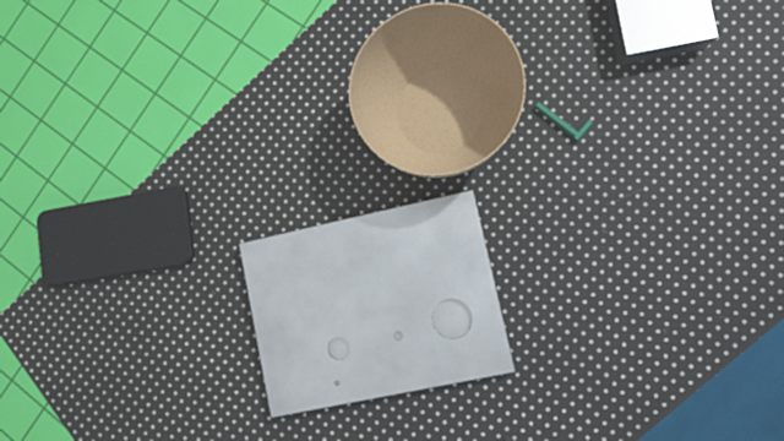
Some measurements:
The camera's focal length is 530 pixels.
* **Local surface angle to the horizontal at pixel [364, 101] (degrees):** 70
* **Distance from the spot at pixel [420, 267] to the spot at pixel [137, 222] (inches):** 9.7
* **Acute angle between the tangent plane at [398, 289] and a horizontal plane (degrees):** 0
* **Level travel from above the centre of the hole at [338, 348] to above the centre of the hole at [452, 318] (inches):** 3.6
